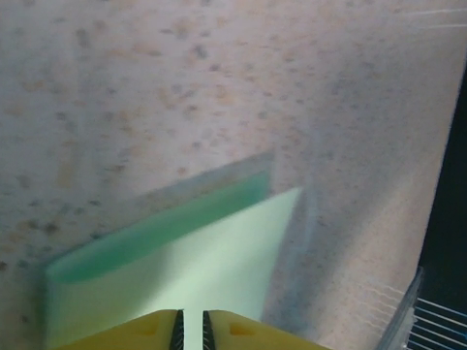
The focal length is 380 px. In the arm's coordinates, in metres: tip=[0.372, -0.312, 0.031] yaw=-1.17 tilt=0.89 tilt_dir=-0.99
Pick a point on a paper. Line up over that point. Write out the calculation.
Paper: at (198, 259)
Going straight down, the gripper lands at: (138, 297)
Error right in the image ≈ 0.025 m
Error up in the image ≈ 0.001 m
Image right, in the arm's axes = (cos(yaw), sin(yaw)) = (cos(-1.17), sin(-1.17)) = (0.390, -0.921)
Image up, in the arm's axes = (-sin(yaw), cos(yaw)) = (0.921, 0.390)
Move = error right × image right + error up × image up = 0.025 × (0.390, -0.921) + 0.001 × (0.921, 0.390) = (0.011, -0.023) m
Goal = tip + move = (0.372, -0.312) + (0.011, -0.023) = (0.383, -0.335) m
Distance to move = √(0.011² + (-0.023)²) = 0.025 m
Already lined up (within 0.02 m)? 0.025 ≥ 0.02, so no
